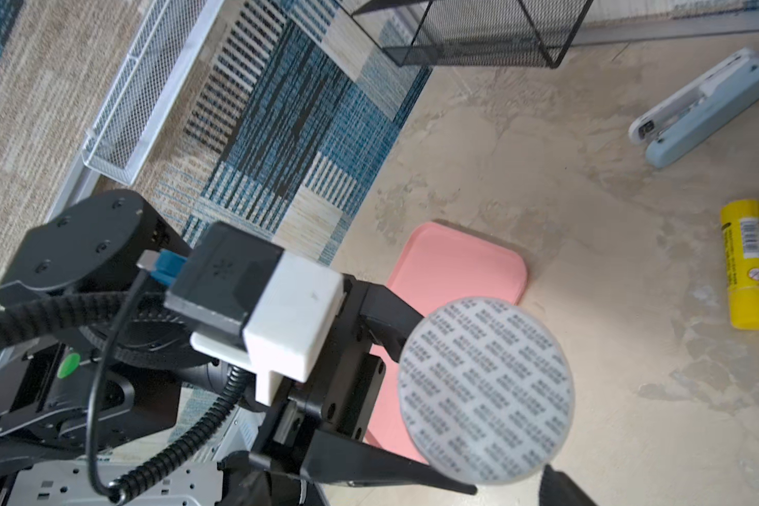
An arm moving in from the image's right side grabs the first object it reaches horizontally. Which is it, the pale blue stapler seen at (703, 106) or the round white printed lid seen at (486, 386)?
the pale blue stapler
To grab the pale blue stapler seen at (703, 106) from the side while staying clear of the round white printed lid seen at (486, 386), approach from its left or right side, camera's view?
right
After applying np.flipud to the image, which would appear higher, the round white printed lid seen at (486, 386) or the yellow glue stick seen at (751, 292)?
the round white printed lid
On which side should I place a label so it stays clear of the yellow glue stick seen at (751, 292), right or left?
left
Taking the top-left corner as the origin, which would have the minimum y pixel coordinate, the pale blue stapler seen at (703, 106) or the round white printed lid seen at (486, 386)?
the pale blue stapler
To bring the yellow glue stick seen at (751, 292) within the gripper's grasp, should the gripper travel toward the camera image's right side?
yes
